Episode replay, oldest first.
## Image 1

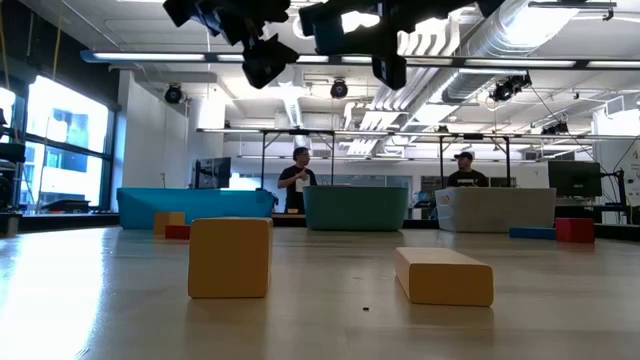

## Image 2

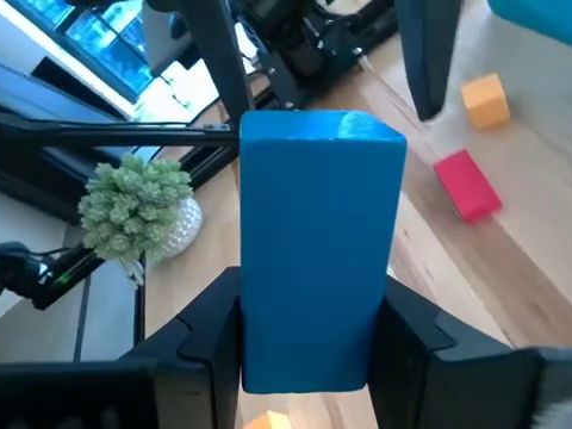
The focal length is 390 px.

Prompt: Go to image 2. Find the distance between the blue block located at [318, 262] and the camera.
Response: 7.8 cm

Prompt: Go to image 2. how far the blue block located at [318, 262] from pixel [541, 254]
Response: 27.0 cm

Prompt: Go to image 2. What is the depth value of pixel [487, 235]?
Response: 31.2 cm

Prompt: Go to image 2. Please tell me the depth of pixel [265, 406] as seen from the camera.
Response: 34.1 cm

